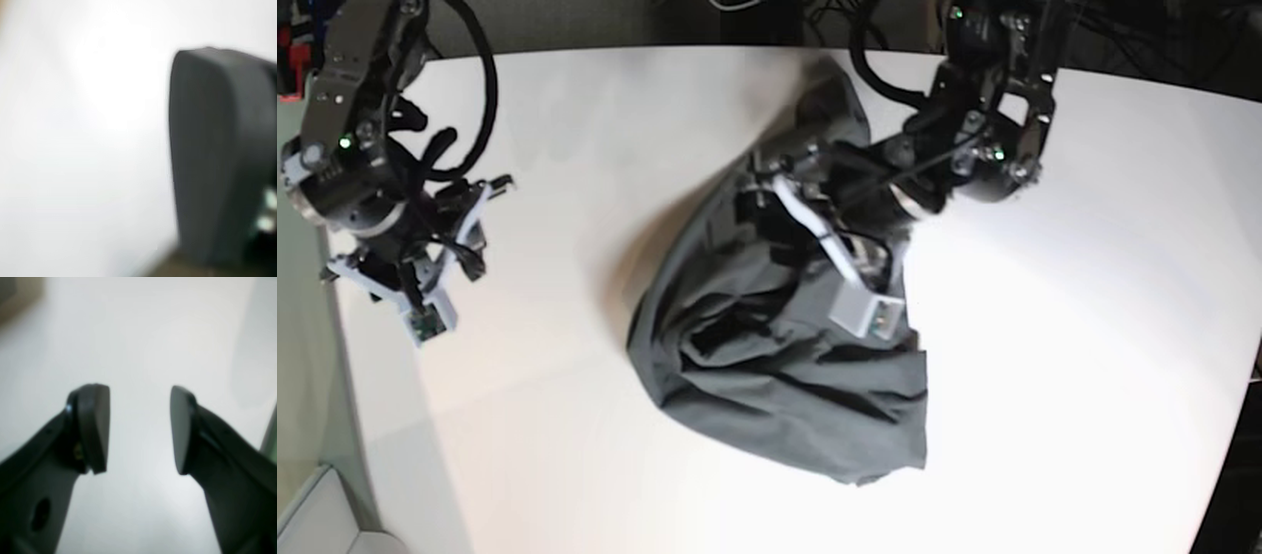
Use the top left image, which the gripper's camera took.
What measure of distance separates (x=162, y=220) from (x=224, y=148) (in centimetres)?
18.5

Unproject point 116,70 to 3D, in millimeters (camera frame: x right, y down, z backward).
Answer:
(-12, -33, -248)

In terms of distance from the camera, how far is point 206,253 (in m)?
0.092

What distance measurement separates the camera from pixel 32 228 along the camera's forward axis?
0.214 m

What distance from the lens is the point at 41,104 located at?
218 mm

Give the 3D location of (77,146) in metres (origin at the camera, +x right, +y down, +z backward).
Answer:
(-0.028, 0.004, -0.231)

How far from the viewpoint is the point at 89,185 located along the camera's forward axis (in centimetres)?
23.5

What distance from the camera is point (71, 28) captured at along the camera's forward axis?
0.230 meters

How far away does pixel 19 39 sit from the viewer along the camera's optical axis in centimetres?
21.2

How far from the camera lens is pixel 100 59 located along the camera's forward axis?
241 millimetres

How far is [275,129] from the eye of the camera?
0.265 feet

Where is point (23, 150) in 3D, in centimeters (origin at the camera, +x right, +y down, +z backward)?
(-4.9, 0.5, -21.2)

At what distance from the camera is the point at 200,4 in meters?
0.296
